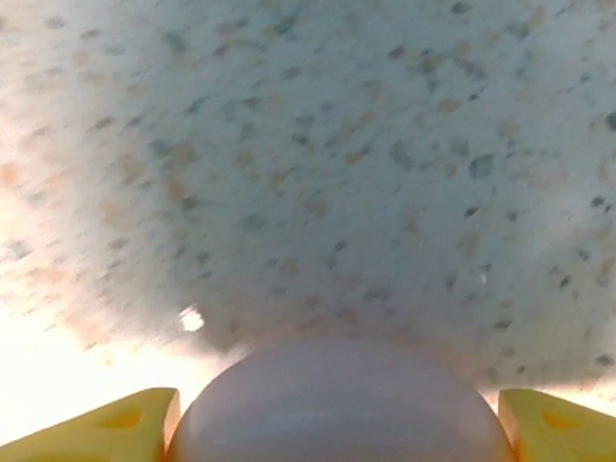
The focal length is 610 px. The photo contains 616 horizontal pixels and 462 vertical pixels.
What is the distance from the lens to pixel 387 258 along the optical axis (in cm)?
9.1

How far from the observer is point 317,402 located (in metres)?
0.07

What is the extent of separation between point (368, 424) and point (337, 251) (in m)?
0.03

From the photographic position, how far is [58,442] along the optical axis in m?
0.08

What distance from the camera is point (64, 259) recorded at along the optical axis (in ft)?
0.33

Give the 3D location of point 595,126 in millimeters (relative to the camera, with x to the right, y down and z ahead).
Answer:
(37, -14, 77)

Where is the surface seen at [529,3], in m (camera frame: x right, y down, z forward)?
(0.027, -0.027, 0.071)

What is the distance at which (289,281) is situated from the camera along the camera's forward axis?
96mm

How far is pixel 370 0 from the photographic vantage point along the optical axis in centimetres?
7.3

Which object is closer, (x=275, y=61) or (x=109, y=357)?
(x=275, y=61)

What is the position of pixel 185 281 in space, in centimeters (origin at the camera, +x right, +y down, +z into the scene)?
(-2.0, 0.8, 9.9)

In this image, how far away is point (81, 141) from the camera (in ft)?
0.29

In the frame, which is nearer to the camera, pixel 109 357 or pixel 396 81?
pixel 396 81

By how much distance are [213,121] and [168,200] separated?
0.050 feet

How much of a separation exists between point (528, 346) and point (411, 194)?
32mm

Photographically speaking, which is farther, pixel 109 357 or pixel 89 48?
pixel 109 357

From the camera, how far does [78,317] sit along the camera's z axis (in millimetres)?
106

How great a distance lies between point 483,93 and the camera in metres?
0.08

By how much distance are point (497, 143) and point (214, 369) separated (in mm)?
61

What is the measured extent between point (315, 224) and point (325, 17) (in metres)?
0.03

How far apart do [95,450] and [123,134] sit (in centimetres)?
4.2
